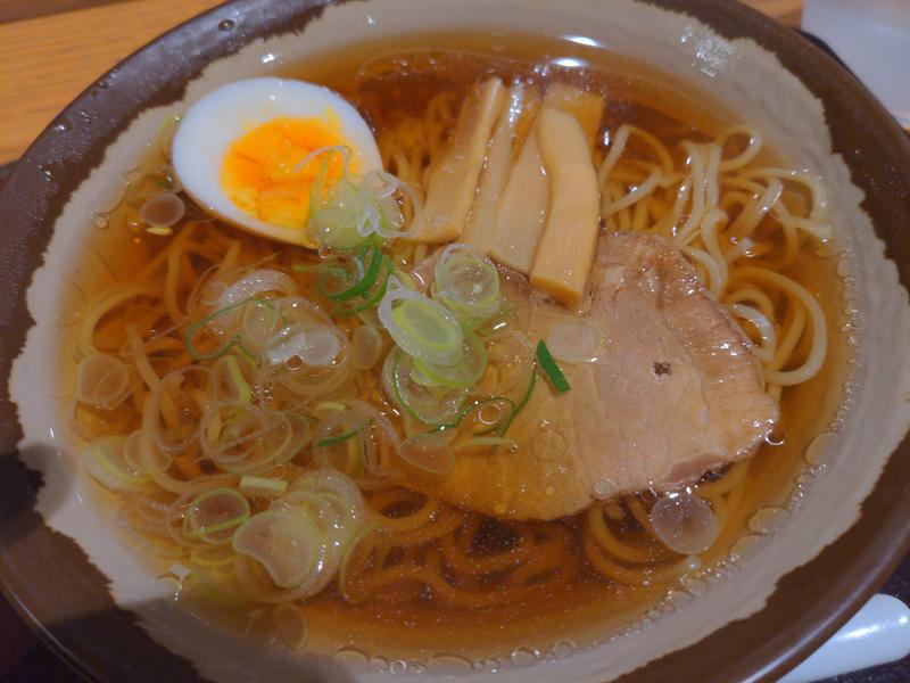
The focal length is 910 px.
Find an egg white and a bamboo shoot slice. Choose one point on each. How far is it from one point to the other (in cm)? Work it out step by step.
Egg white: at (247, 116), depth ≈ 24.0 cm
Bamboo shoot slice: at (567, 211), depth ≈ 22.1 cm
Offset across the image ≈ 8.7 cm
Depth offset = 24.0 − 22.1 = 1.9 cm
Distance = √(offset across the image² + depth offset²) = √(8.7² + 1.9²) = 8.9 cm
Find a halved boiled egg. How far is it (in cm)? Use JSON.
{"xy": [269, 153], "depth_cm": 23.8}
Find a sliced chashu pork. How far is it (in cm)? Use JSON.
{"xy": [627, 395], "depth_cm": 20.9}
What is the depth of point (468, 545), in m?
0.20
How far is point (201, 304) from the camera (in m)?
0.22
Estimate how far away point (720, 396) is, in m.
0.20
